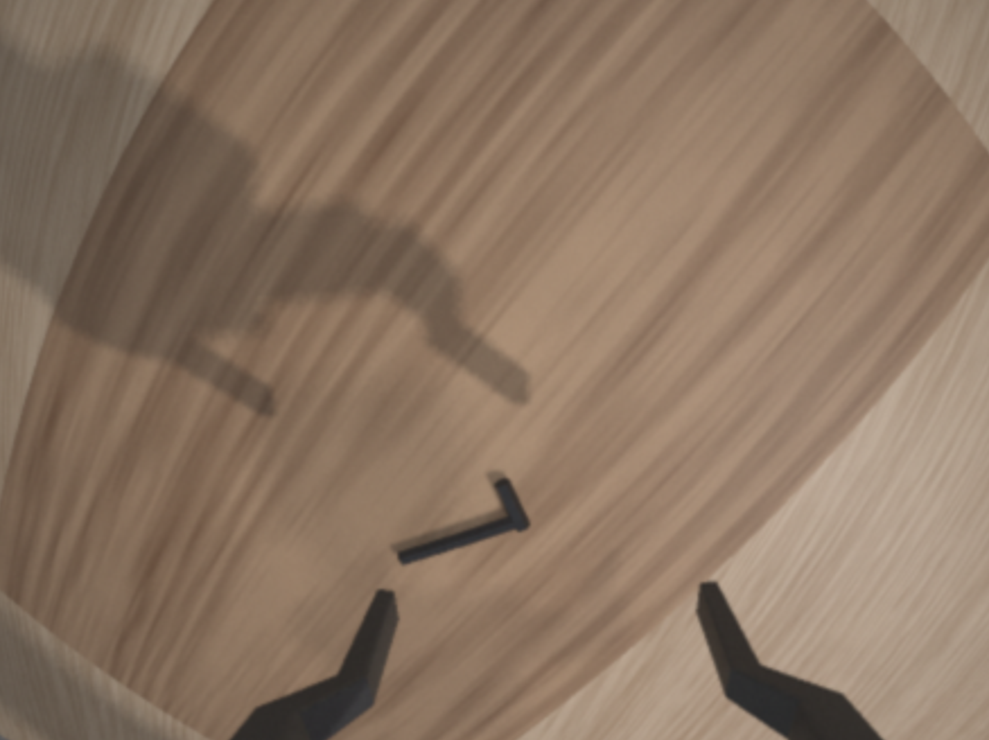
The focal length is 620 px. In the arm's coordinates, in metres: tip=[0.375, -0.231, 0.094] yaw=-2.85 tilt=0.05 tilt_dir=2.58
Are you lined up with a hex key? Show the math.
Hex key: pixel (475, 533)
Going straight down, the gripper lands at: (538, 485)
Offset right in the picture ≈ -0.020 m
Offset up in the picture ≈ -0.013 m
Picture right, in the arm's axes = (cos(yaw), sin(yaw)) = (cos(-2.85), sin(-2.85)) = (-0.958, -0.287)
Picture up, in the arm's axes = (-sin(yaw), cos(yaw)) = (0.287, -0.958)
Move = offset right × picture right + offset up × picture up = -0.020 × (-0.958, -0.287) + (-0.013) × (0.287, -0.958) = (0.015, 0.018) m
New position = tip + move = (0.375, -0.231) + (0.015, 0.018) = (0.390, -0.213) m
Length of the move = √(0.015² + 0.018²) = 0.023 m
Lined up (within 0.02 m)? 0.023 ≥ 0.02, so no
